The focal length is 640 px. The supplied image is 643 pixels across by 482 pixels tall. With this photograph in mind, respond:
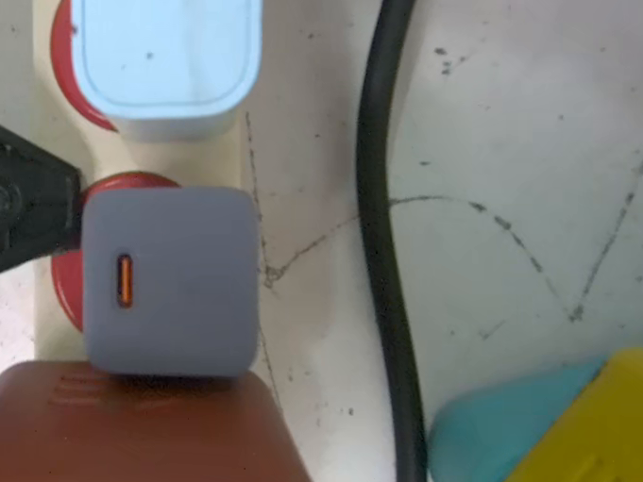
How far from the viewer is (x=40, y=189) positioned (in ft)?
0.380

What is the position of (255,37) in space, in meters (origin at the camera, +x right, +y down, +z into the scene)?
(-0.009, -0.027, 0.091)

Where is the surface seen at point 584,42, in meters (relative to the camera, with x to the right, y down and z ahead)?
(0.059, -0.045, 0.182)

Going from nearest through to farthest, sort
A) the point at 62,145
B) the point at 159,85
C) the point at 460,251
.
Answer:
the point at 159,85 < the point at 62,145 < the point at 460,251

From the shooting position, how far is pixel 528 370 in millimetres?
182

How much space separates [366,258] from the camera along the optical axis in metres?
0.172

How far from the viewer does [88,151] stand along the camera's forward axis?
12.7 centimetres

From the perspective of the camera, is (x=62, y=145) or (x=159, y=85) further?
(x=62, y=145)

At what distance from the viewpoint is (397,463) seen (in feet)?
0.577

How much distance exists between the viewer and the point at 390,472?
176mm

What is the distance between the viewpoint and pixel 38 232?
116 mm

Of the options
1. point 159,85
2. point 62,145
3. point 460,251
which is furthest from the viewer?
point 460,251

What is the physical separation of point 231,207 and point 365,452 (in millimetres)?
95

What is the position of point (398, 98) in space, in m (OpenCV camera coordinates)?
(0.017, -0.033, 0.173)

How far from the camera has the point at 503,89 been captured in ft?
0.584

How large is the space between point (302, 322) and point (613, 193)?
7.8 cm

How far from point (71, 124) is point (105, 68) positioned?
46mm

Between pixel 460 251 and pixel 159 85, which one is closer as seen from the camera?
pixel 159 85

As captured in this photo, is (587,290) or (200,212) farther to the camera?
(587,290)

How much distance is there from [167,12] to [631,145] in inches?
5.21

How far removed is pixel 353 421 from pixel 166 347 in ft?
0.282

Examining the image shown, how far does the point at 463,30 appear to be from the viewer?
176 millimetres

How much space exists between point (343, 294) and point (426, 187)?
32 mm
